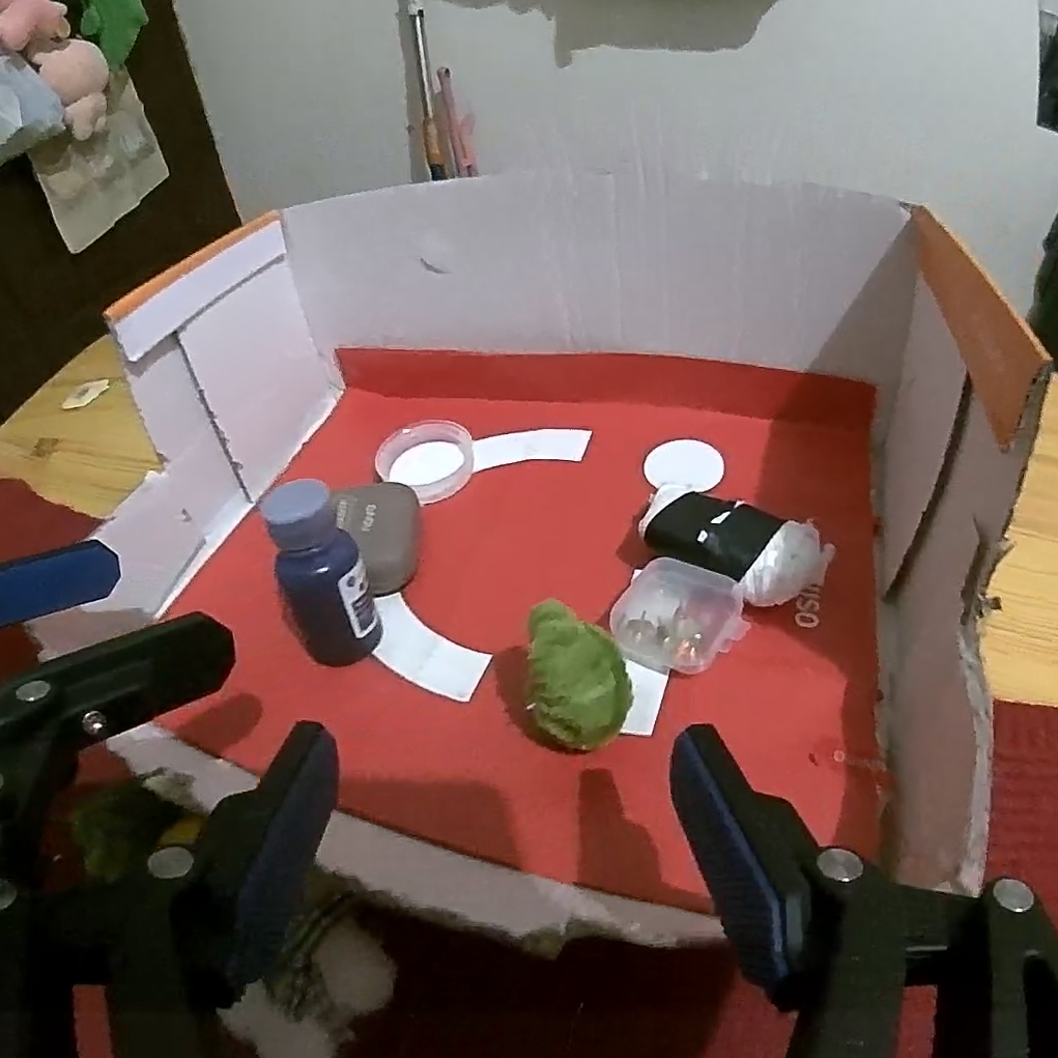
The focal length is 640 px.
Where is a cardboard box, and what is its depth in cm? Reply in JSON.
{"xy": [818, 333], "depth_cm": 21.5}
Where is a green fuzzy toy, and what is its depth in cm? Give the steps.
Pixel: (576, 669)
Endpoints: (579, 620), (579, 749)
Apparent size = 749 - 620 = 129 px
Real size ~ 3.3 cm
Distance from the camera = focal length * real size / apparent size = 640 * 3.3 / 129 = 16.4 cm
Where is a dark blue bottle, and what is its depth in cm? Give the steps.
Pixel: (317, 567)
Endpoints: (279, 586), (361, 559)
Apparent size = sqrt((361 - 279)**2 + (586 - 559)**2) = 86 px
Real size ~ 2.6 cm
Distance from the camera = focal length * real size / apparent size = 640 * 2.6 / 86 = 19.3 cm
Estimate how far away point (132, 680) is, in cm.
10.8
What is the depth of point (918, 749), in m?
0.130
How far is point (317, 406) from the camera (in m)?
0.316
